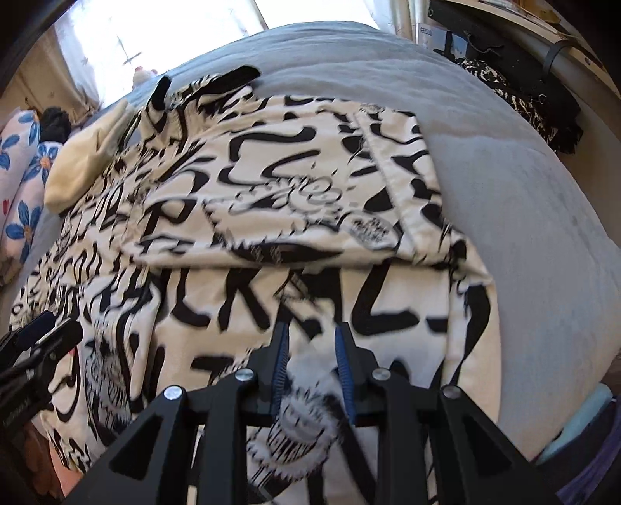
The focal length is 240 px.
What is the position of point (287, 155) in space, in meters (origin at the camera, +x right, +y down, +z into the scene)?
(-0.027, -0.124, 0.244)

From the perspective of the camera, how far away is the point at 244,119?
305 millimetres

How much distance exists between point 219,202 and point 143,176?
224 mm

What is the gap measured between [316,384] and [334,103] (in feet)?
1.164

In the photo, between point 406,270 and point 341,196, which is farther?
point 341,196

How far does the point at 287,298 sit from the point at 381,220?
9.7 centimetres

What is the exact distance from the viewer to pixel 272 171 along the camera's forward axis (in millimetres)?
241

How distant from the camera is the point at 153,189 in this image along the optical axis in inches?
10.39

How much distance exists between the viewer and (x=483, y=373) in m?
0.109

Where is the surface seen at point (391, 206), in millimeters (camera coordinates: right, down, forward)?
(67, -50, 186)

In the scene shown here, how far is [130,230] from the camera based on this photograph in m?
0.236

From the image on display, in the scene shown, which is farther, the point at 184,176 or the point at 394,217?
the point at 184,176

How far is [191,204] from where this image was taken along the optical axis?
0.213m

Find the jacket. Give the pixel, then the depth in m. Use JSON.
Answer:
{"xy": [349, 302], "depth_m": 0.169}

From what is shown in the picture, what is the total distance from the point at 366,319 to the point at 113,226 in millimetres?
331

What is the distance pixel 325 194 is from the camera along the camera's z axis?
217 mm

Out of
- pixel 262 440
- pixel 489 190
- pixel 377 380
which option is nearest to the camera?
pixel 377 380

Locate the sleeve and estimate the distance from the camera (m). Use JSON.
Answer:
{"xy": [295, 195], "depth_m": 0.219}

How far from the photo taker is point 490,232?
17.8 cm
